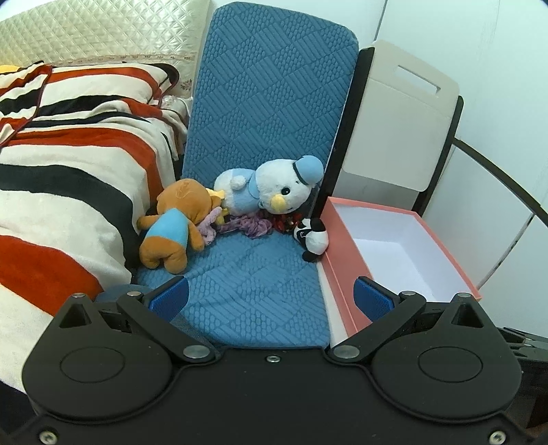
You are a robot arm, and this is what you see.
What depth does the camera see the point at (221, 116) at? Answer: It's about 21.9 in away.
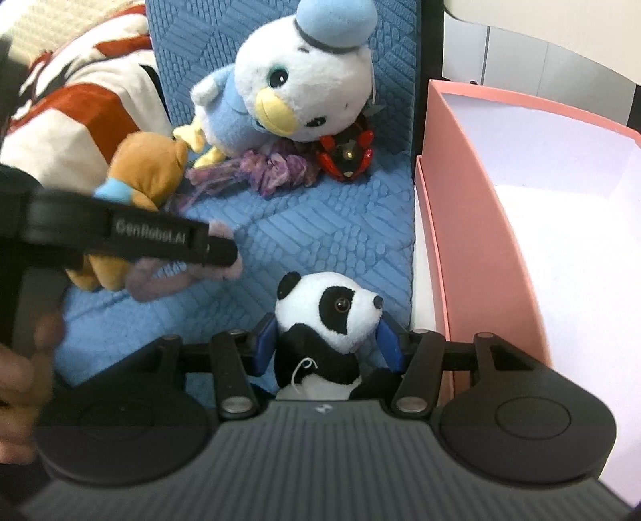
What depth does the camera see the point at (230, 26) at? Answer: It's about 10.4 in away.
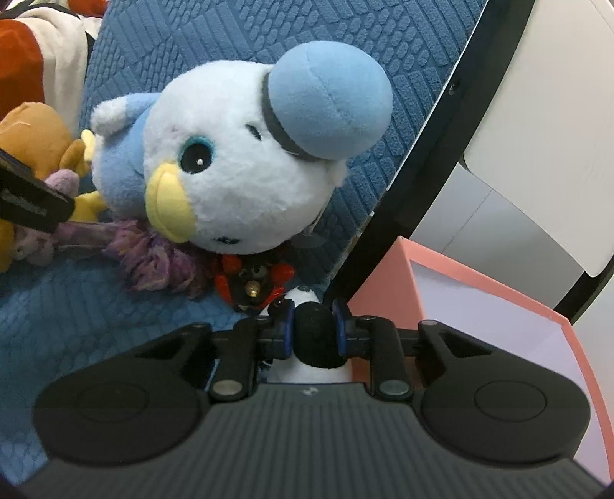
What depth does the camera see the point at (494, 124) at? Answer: It's about 6.2 in away.
